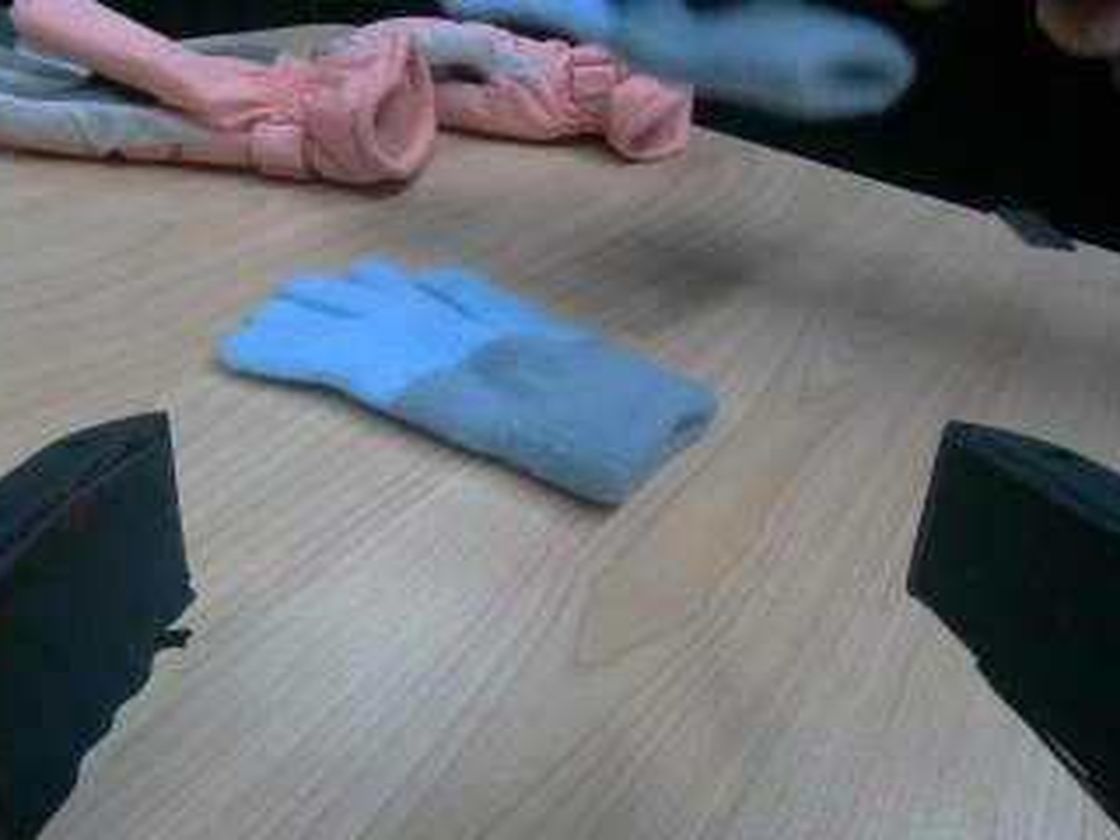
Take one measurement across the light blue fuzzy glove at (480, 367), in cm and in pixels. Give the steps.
Actual size: about 13.3 cm
Edges: (276, 293), (687, 443)
Apparent size = sqrt((687 - 276)^2 + (443 - 293)^2) = 438 px
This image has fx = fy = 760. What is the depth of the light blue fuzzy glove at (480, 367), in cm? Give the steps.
Depth = focal length * actual size / apparent size = 760 * 13.3 / 438 = 23.1 cm
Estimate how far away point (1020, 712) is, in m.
0.078
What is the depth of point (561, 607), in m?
0.162
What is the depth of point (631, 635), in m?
0.158
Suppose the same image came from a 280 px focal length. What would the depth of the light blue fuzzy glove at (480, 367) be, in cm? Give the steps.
Depth = focal length * actual size / apparent size = 280 * 13.3 / 438 = 8.5 cm
